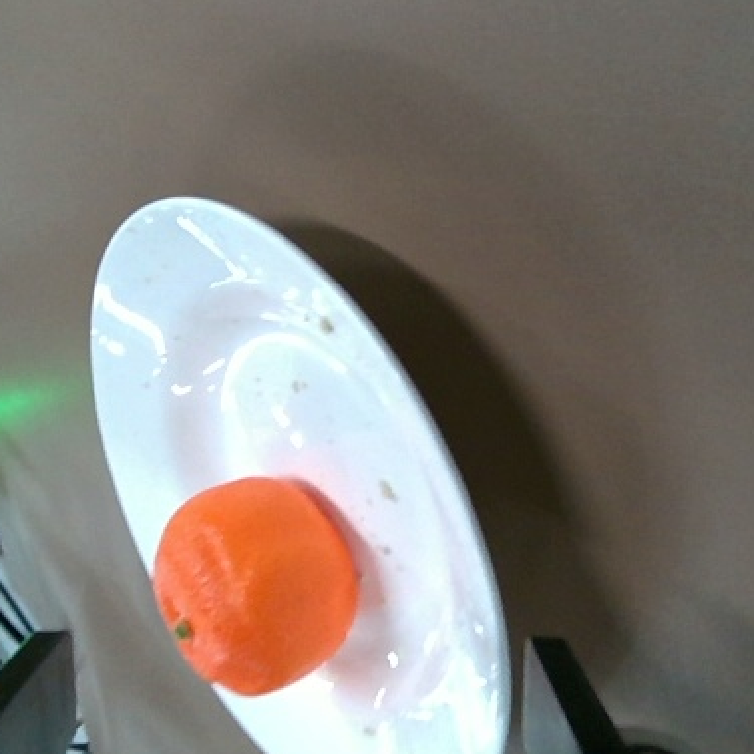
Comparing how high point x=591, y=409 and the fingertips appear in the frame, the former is higher.
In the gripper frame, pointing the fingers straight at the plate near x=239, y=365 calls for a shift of 3.1 cm left and 4.8 cm up.
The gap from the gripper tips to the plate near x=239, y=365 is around 13.9 cm.
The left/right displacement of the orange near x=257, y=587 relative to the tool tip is 2.0 cm left.
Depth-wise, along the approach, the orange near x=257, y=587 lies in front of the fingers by 7.6 cm.
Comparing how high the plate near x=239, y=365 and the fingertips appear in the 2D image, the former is higher.
